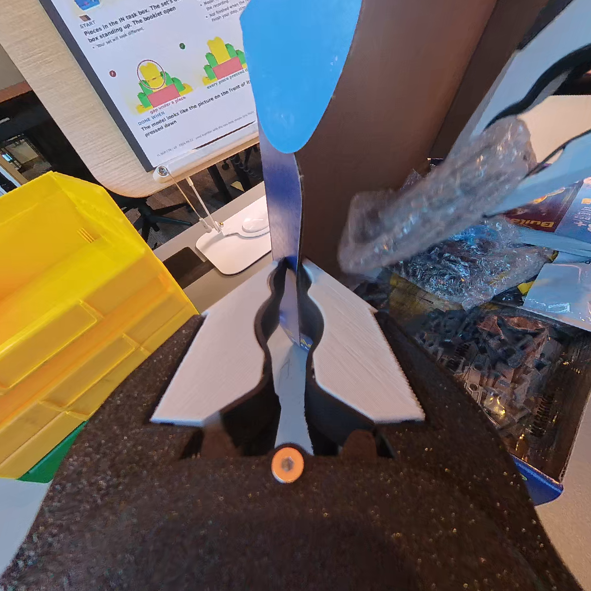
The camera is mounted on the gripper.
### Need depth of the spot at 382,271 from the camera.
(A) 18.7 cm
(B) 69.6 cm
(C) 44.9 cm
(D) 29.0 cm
D

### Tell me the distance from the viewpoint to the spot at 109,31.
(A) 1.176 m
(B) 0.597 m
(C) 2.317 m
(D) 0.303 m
D

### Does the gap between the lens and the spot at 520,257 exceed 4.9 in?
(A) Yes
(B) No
A

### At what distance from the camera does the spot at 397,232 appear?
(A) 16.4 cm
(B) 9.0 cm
A

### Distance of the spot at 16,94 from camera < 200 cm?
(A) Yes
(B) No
A

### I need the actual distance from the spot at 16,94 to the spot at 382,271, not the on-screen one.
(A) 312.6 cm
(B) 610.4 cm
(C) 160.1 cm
C

